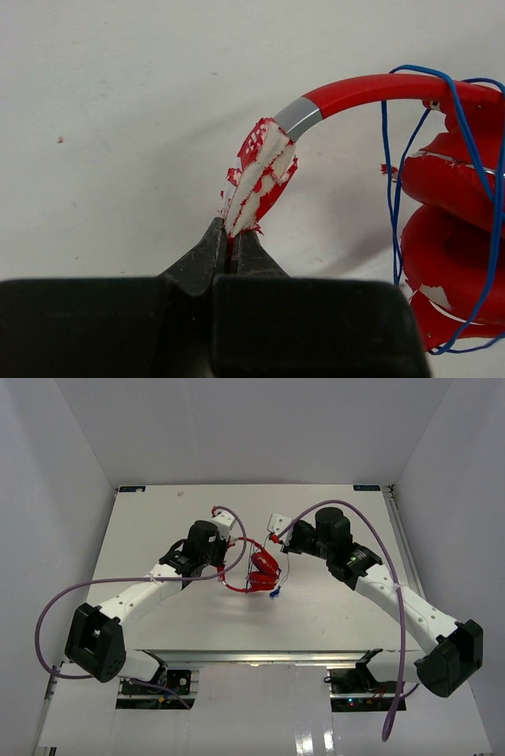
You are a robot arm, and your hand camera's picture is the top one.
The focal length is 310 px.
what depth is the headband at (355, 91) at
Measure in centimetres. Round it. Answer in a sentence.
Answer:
It's roughly 11 centimetres from the lens.
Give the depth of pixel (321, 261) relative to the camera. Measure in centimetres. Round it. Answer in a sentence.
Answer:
The depth is 29 centimetres.
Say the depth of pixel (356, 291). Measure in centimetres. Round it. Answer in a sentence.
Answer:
It's about 3 centimetres away.
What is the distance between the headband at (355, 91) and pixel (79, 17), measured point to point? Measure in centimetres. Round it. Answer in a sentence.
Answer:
My estimate is 33 centimetres.
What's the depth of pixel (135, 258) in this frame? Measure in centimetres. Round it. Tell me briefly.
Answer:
30 centimetres or so.
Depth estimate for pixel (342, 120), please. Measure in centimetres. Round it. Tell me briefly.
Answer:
29 centimetres from the camera.
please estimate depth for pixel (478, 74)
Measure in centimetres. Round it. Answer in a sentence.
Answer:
It's roughly 29 centimetres from the lens.
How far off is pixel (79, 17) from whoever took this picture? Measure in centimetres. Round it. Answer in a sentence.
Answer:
Its depth is about 31 centimetres.
